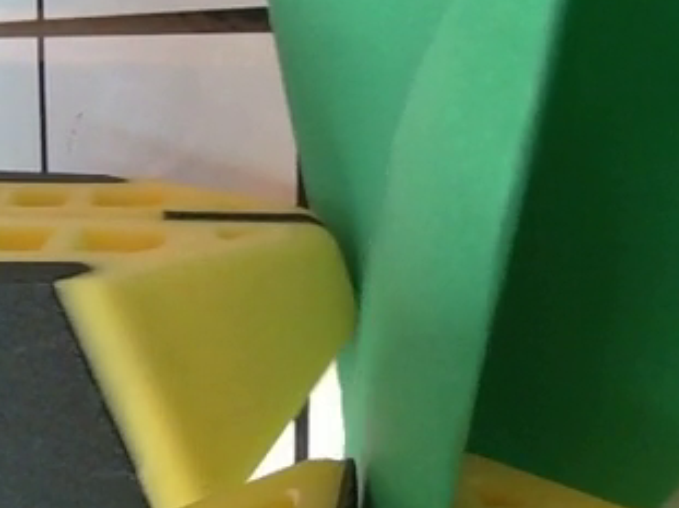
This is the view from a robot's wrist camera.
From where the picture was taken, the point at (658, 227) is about 8.4 centimetres away.
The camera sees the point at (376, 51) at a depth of 11.0 centimetres.
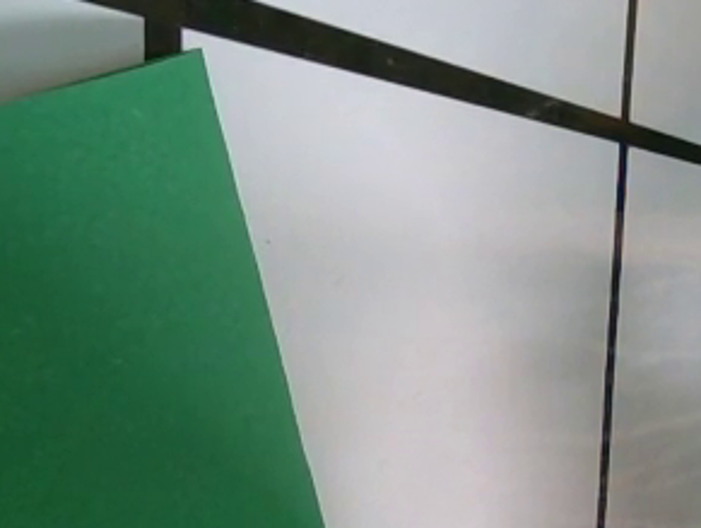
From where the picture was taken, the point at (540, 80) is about 13.6 centimetres away.
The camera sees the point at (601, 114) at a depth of 15.3 centimetres.
